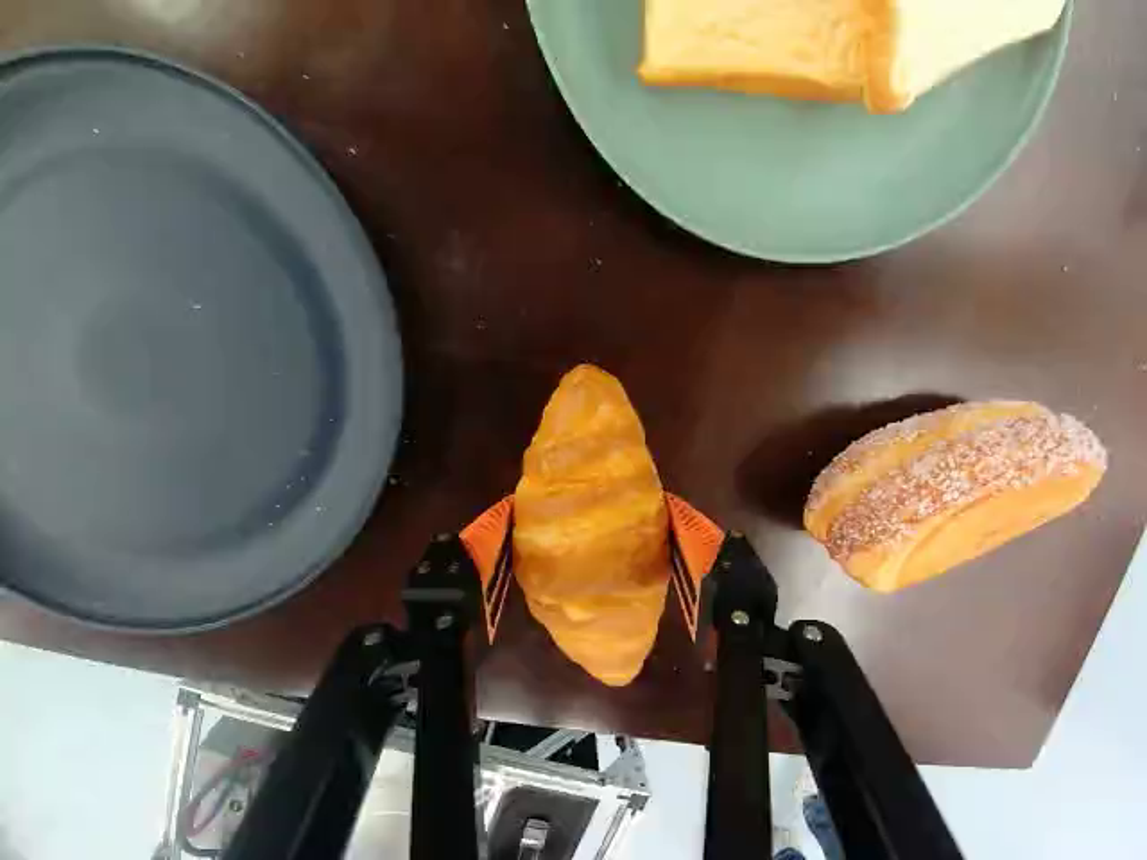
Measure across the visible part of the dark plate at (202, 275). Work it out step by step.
Real size ≈ 24.5 cm
Edge pixels: (202, 77), (202, 629)
Apparent size = 629 - 77 = 552 px
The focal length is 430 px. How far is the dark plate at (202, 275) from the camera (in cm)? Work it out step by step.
Distance from the camera = focal length × real size / apparent size = 430 × 24.5 / 552 = 19.1 cm
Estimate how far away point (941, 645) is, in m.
0.265
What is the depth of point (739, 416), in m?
0.226
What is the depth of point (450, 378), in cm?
20.9
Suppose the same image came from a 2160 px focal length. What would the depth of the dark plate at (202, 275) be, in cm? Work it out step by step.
Distance from the camera = focal length × real size / apparent size = 2160 × 24.5 / 552 = 95.9 cm
